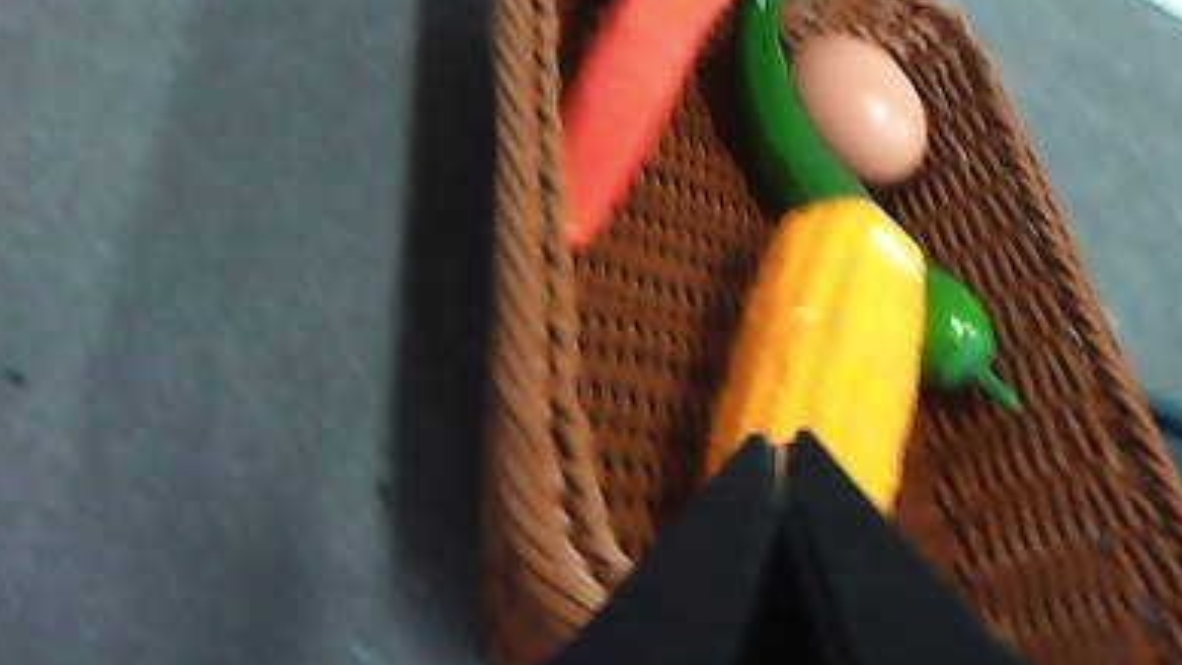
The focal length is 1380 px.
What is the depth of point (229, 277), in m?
0.310
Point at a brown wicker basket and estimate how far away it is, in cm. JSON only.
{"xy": [572, 414], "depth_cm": 24.9}
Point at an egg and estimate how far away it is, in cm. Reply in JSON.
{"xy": [861, 107], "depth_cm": 45.9}
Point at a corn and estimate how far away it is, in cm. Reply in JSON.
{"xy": [821, 335], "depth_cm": 32.9}
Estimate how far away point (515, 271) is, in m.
0.270
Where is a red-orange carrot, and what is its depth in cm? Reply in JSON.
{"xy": [654, 50], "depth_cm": 38.4}
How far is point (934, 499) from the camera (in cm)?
38.6
